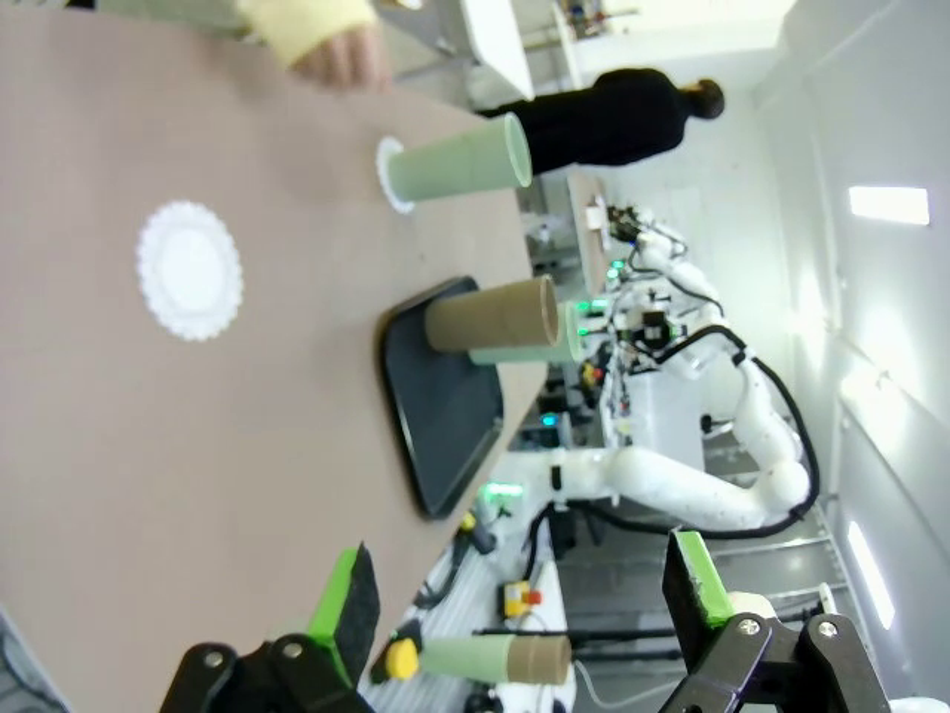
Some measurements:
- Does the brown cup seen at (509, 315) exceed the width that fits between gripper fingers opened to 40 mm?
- yes
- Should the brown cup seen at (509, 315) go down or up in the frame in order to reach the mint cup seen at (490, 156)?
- up
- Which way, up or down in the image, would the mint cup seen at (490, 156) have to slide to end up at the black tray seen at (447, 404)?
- down
